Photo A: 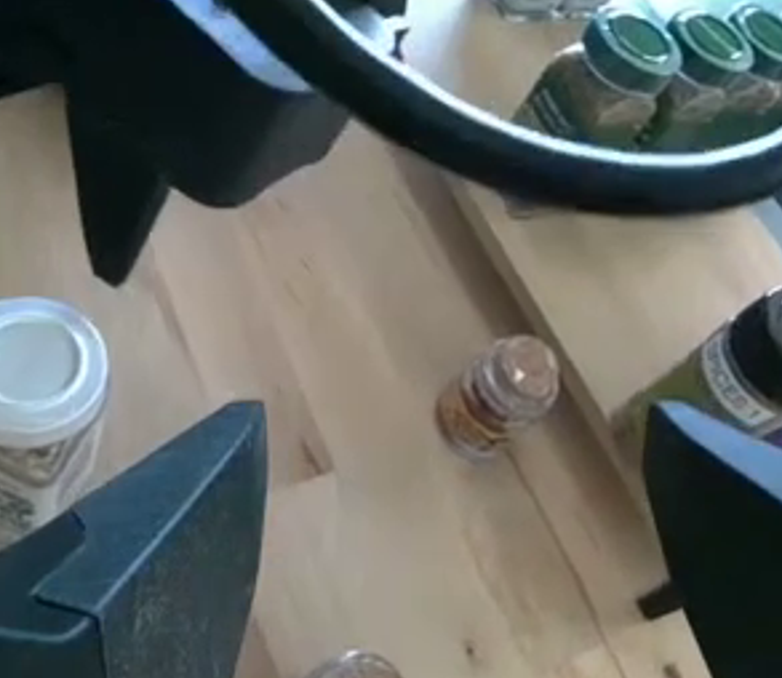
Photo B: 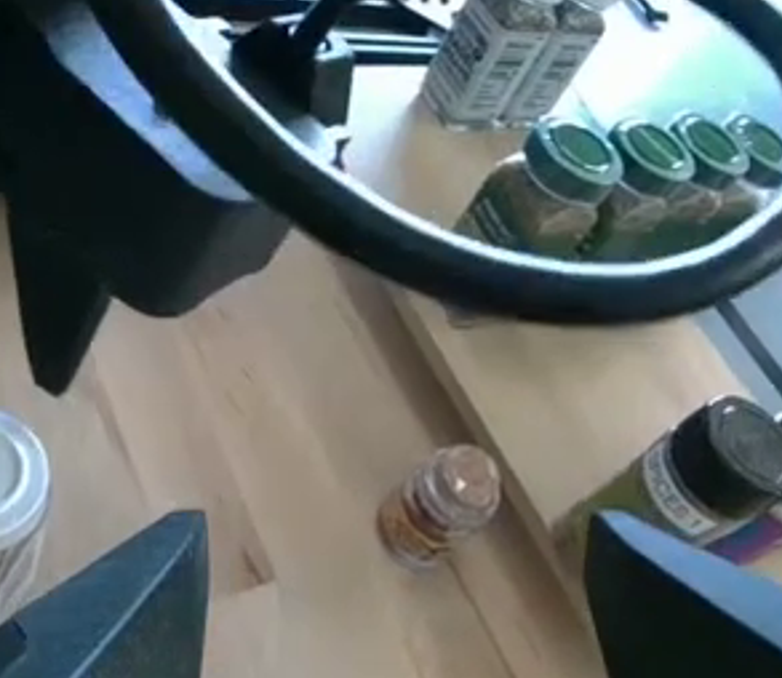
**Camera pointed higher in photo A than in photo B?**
No.

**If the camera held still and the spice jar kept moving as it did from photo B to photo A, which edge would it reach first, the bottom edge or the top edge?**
The top edge.

